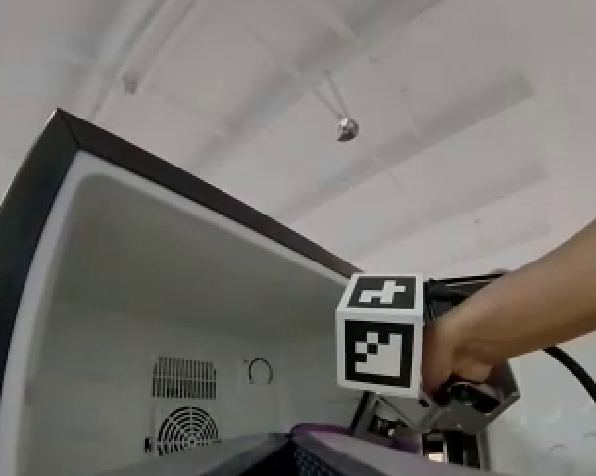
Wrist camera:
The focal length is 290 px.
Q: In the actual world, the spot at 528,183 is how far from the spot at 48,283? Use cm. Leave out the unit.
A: 494.0
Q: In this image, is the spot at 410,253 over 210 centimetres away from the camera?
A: yes
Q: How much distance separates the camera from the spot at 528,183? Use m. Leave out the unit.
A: 3.630
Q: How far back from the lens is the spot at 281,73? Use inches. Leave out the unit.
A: 101.2
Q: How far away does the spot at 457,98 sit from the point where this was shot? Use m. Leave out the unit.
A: 2.819
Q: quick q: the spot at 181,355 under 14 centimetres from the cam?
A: no
